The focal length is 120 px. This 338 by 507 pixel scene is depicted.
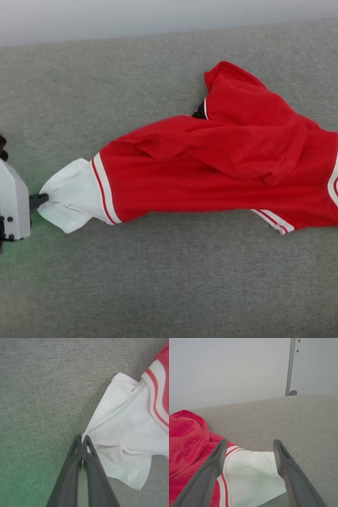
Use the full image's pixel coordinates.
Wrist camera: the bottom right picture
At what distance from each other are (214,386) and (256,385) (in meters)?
0.182

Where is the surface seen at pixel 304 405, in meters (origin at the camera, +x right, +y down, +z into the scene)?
(0.150, -0.051, 0.346)

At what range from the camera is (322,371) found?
533 mm

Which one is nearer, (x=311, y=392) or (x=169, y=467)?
(x=169, y=467)

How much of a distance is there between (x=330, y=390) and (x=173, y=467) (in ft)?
2.329

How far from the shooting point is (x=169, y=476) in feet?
0.564

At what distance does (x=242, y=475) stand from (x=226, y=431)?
0.137 metres

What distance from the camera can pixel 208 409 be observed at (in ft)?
1.212

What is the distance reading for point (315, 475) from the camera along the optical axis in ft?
0.643

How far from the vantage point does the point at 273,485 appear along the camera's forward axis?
0.551 ft

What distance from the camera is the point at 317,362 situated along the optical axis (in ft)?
1.667

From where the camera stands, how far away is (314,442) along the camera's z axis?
0.795 ft

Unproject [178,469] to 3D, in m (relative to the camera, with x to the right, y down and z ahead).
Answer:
(-0.119, 0.076, 0.178)

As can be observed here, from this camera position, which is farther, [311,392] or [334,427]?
[311,392]

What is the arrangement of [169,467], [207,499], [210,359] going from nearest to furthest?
1. [207,499]
2. [169,467]
3. [210,359]

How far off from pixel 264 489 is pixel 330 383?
616 mm

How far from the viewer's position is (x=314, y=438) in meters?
0.251
